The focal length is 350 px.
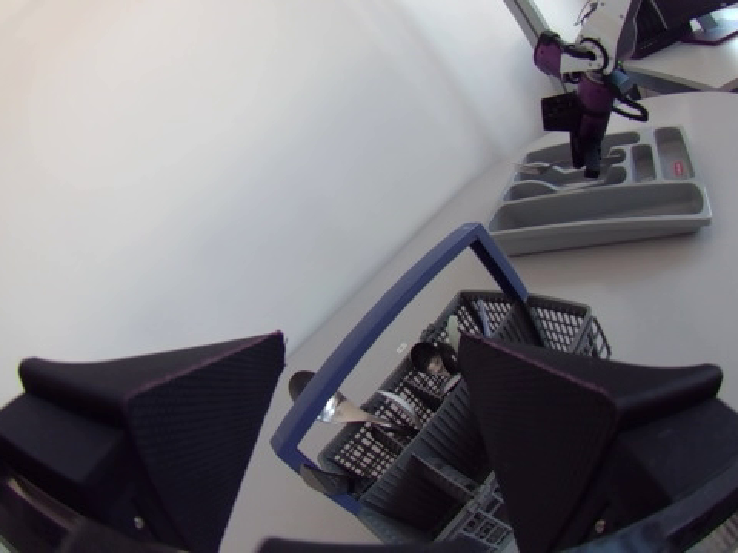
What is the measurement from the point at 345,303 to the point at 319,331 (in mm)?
86

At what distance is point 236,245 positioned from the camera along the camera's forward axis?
2.229ft

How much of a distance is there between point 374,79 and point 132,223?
0.635m

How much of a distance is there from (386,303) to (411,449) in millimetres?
117

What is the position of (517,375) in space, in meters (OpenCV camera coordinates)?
(0.033, 0.023, 0.071)

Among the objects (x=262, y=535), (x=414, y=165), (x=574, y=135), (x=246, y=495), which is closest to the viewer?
(x=262, y=535)

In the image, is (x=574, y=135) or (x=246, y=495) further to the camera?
(x=246, y=495)

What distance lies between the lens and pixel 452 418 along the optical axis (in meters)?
0.254

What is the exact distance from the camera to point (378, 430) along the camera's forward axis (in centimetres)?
28.5

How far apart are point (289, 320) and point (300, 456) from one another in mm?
579

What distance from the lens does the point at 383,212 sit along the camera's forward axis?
0.803 m

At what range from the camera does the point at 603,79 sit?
30.5 cm

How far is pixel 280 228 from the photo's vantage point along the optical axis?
0.712 metres

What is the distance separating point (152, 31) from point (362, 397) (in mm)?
846

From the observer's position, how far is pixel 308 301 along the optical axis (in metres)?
0.761

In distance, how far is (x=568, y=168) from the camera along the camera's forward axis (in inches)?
21.90

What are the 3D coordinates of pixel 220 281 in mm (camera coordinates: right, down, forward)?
(-307, 15, 677)

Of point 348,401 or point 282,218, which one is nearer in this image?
point 348,401

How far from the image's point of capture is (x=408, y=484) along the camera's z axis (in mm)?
237

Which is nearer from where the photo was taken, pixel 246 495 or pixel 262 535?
pixel 262 535

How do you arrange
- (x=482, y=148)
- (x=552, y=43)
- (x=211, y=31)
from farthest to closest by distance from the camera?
(x=482, y=148)
(x=211, y=31)
(x=552, y=43)

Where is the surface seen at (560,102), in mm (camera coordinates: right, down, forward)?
(264, -234, 382)

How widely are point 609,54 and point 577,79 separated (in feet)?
0.225
